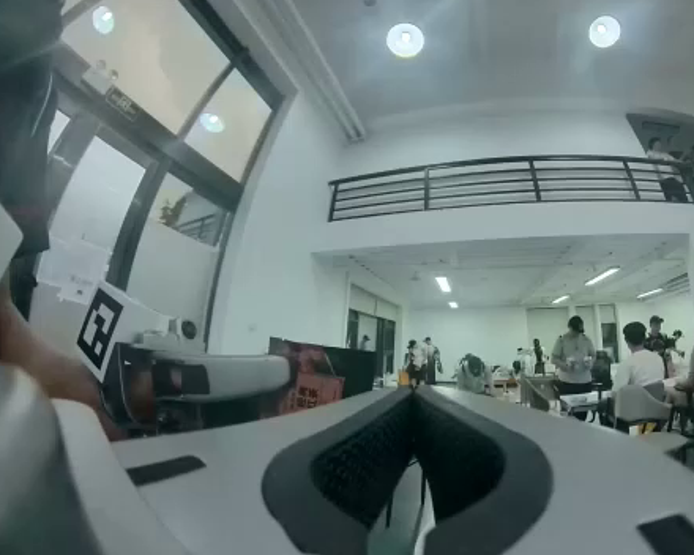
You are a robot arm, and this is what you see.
Taking depth into account, the point at 234,267 and the point at 311,287 are 1.39 meters apart.
Of the point at 311,287 and the point at 232,215, the one with the larger depth is the point at 311,287.
Of the point at 234,267 and the point at 585,303, nearest the camera position is the point at 234,267.
The range from the camera to the point at 604,259 is 2.82 meters.
